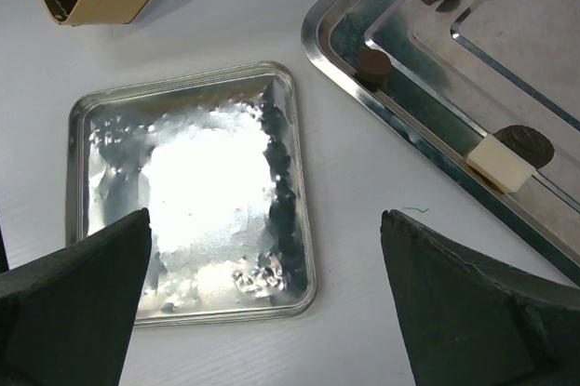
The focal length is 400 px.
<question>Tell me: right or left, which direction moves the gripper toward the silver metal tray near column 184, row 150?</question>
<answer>Left.</answer>
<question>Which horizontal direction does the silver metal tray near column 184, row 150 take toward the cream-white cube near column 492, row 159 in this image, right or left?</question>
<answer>Right.</answer>
